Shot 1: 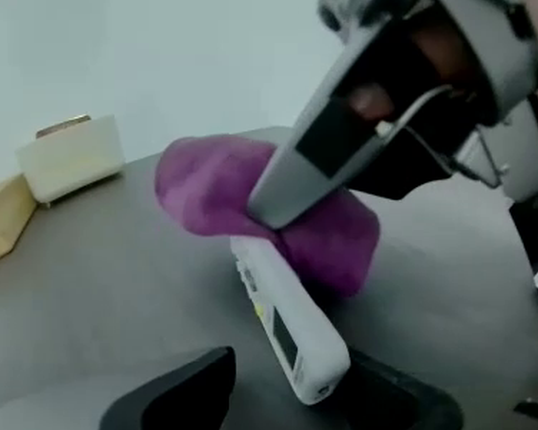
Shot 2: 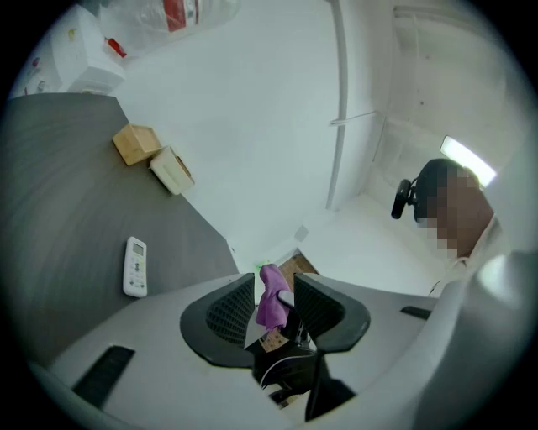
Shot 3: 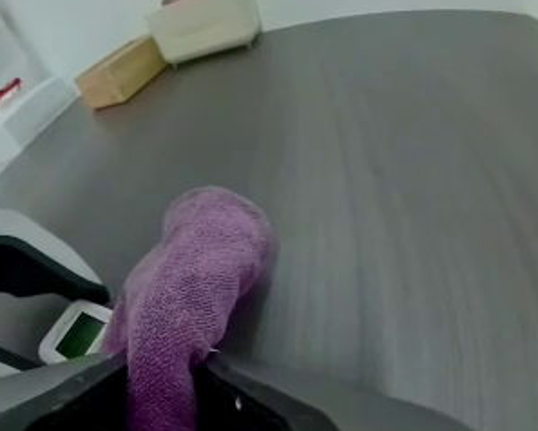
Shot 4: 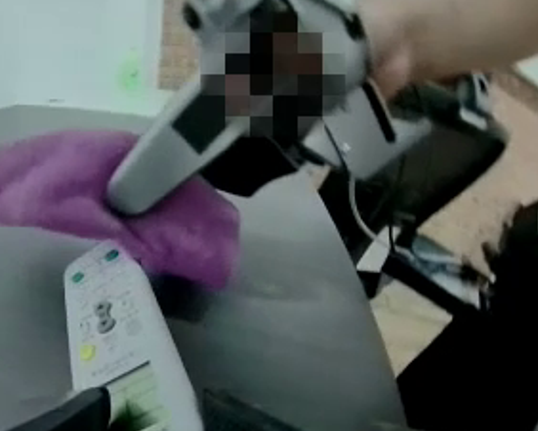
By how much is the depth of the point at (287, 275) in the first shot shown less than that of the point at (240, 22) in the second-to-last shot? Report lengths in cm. 37.0
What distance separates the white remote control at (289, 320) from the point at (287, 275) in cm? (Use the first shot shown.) 2.3
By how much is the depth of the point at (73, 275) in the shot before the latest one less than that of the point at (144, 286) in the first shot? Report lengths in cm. 2.3
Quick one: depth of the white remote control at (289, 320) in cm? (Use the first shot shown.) 7.9
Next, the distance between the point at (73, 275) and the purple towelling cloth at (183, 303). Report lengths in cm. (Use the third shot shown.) 9.6
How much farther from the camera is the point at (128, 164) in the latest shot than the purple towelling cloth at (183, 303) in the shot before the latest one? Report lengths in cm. 2.9
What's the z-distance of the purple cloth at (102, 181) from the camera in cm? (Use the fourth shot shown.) 12.8
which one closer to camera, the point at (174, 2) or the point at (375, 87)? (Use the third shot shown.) point at (375, 87)
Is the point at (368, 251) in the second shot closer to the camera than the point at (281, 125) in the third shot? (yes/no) No
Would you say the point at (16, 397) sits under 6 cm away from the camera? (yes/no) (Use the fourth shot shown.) No
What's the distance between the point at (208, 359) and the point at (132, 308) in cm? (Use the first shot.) 11.8
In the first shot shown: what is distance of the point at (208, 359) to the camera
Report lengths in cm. 5.7
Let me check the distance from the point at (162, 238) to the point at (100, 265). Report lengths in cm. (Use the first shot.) 6.9
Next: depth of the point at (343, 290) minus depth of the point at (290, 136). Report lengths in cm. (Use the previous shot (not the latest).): -11.0
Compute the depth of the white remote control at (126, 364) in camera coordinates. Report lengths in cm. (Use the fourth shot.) 9.2
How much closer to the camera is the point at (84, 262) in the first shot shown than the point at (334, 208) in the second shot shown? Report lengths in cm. 165.1
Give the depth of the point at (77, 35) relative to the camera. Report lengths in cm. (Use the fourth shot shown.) 86.7
